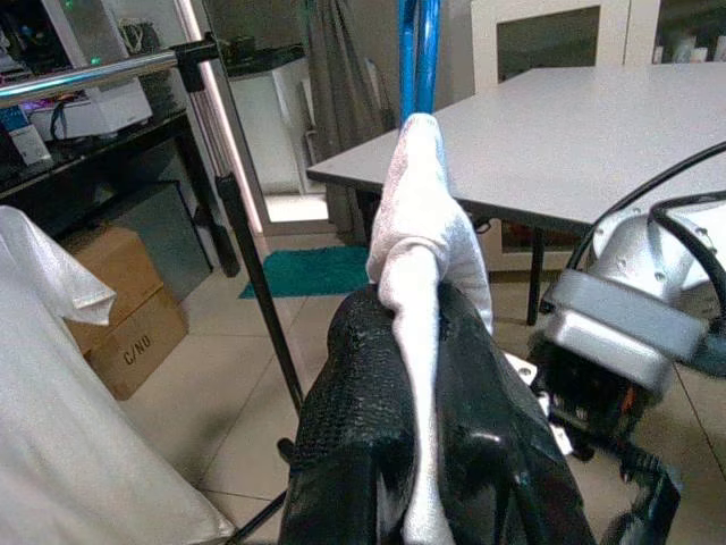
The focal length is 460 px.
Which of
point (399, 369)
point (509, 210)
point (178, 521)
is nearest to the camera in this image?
point (399, 369)

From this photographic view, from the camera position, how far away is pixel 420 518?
0.06 metres

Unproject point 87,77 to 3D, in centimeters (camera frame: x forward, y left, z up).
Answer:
(49.3, 29.8, 21.1)

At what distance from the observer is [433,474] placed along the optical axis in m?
0.06

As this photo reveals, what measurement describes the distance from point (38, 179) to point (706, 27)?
5.026 feet

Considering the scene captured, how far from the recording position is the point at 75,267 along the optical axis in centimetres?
65.7

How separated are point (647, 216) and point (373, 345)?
0.633 ft

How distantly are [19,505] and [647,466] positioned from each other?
0.67m

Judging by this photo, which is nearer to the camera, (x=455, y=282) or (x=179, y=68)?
(x=455, y=282)

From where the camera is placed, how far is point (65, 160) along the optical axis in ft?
3.51

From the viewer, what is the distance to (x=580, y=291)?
0.589 feet

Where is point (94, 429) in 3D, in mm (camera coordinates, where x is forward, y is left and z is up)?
(664, 390, -225)

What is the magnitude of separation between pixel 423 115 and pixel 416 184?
0.03 m

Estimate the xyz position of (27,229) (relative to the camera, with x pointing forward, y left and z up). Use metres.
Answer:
(0.608, 0.446, 0.058)

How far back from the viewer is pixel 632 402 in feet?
0.56

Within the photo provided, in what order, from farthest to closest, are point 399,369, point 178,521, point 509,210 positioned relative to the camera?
point 178,521, point 509,210, point 399,369

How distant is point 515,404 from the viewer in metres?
0.06

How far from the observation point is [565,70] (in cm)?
94.9

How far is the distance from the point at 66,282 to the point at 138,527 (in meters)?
0.40

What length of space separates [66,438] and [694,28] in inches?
57.62

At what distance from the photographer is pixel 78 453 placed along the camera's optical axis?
634 mm

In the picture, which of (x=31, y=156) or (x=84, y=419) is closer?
(x=84, y=419)

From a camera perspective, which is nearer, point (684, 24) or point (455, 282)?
point (455, 282)
